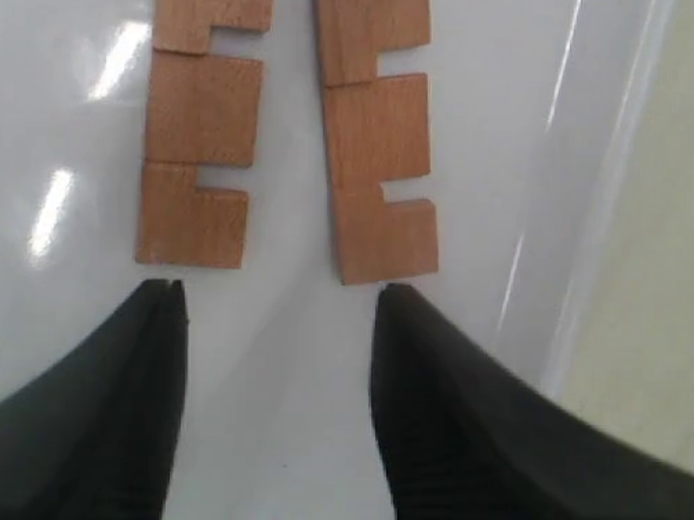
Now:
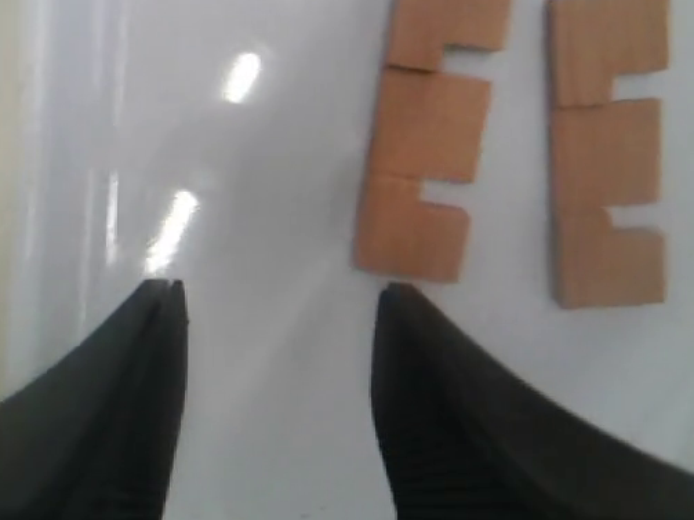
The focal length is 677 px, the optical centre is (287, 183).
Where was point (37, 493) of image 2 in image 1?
on the gripper
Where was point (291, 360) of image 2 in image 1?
hidden
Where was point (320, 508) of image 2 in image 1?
hidden
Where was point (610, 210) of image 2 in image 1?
[383, 185]
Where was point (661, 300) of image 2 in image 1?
[436, 269]
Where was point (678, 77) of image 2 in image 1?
[438, 56]
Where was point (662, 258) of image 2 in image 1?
[435, 229]
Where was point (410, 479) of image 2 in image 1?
on the gripper
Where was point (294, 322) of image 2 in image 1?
[80, 317]
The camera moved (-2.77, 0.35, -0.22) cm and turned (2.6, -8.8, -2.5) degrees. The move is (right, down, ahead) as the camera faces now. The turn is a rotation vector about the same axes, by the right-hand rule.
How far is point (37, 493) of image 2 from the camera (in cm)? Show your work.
In image 1: it moves with the camera, so can't triangulate
Estimated depth ≈ 5.5 cm
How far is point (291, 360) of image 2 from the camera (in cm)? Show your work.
In image 1: hidden, so can't triangulate
Estimated depth ≈ 17.4 cm
